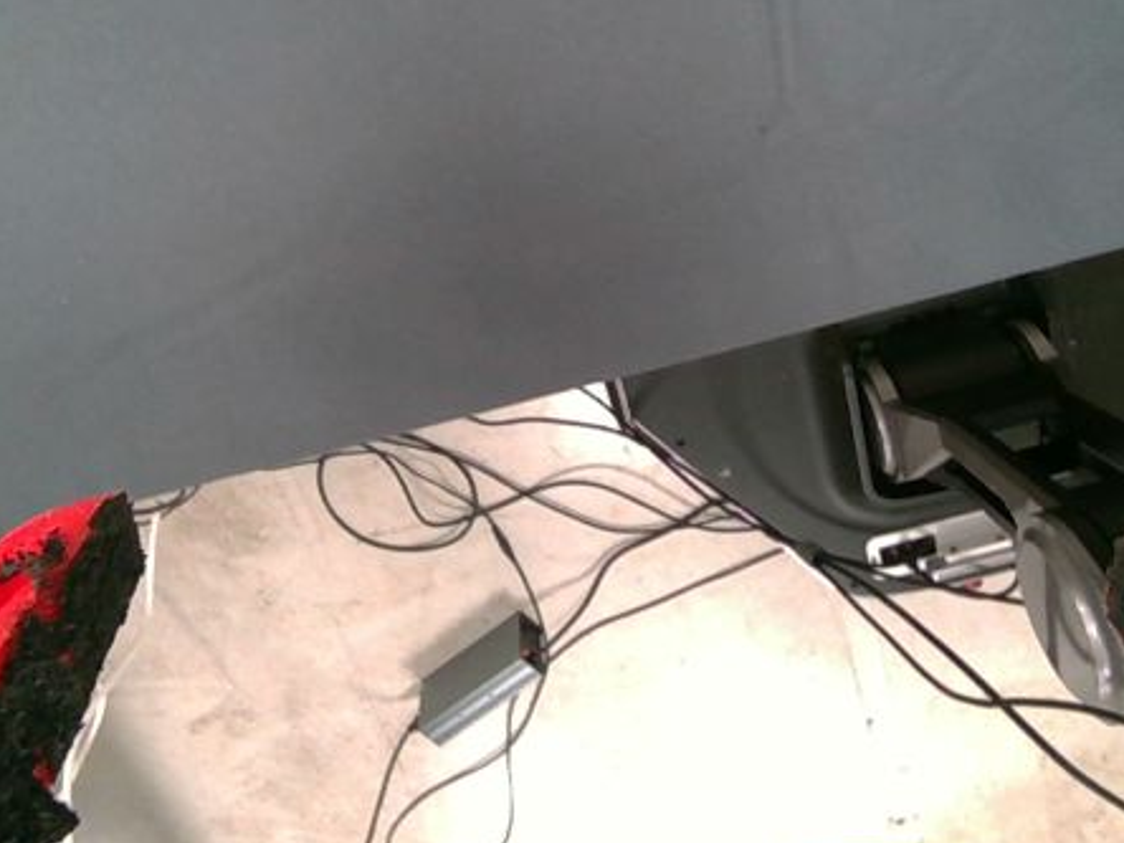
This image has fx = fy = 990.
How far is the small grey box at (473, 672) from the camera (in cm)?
165.0
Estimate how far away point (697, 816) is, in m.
1.857
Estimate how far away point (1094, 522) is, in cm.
59.2
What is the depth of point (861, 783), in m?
1.834
